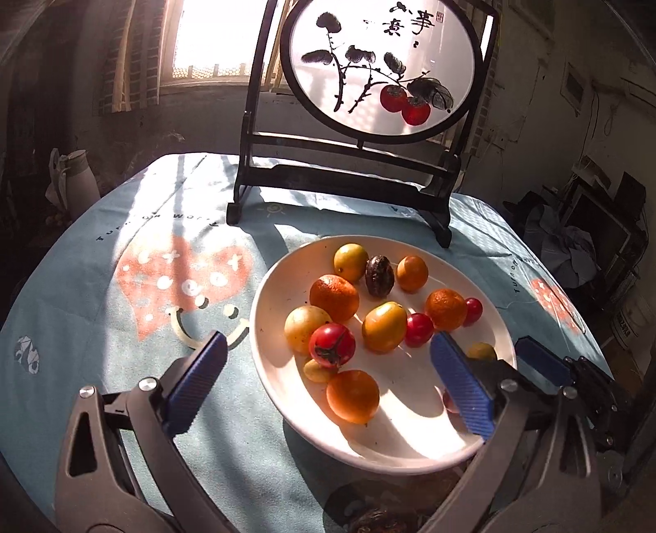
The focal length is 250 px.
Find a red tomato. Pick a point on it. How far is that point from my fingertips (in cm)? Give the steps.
Where the fingertips would meet: pixel (327, 325), depth ≈ 13.1 cm
Red tomato: pixel (331, 341), depth ≈ 15.6 cm
Forward = object depth − fingertip depth = 15.6 − 13.1 = 2.5 cm
Right of the fingertips ≈ 0.2 cm
Down from the fingertips ≈ 1.7 cm
Straight-line distance = √(forward² + right² + down²) = √(2.5² + 0.2² + 1.7²) = 3.0 cm
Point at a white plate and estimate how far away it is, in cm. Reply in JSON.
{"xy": [411, 436], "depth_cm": 14.7}
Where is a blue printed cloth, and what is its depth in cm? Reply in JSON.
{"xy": [156, 245], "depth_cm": 24.0}
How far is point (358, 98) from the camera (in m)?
0.312
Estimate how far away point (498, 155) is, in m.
0.960
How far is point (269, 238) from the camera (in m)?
0.298
